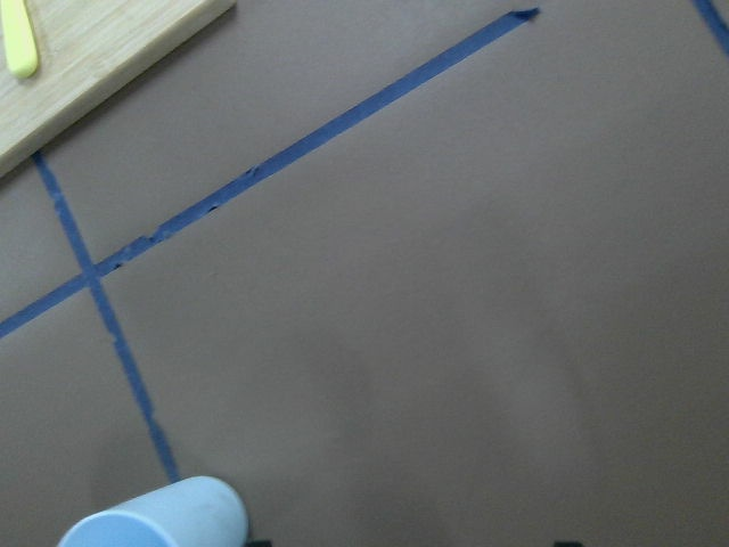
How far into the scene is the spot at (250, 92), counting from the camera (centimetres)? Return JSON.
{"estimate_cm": 33.1}
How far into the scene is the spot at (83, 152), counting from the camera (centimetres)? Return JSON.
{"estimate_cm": 35.6}
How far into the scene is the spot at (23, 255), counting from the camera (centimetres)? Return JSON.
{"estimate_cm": 36.4}
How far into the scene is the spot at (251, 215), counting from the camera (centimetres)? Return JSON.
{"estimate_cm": 32.9}
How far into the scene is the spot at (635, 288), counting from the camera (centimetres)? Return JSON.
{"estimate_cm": 28.1}
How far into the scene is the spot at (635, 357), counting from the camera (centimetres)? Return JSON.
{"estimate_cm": 28.0}
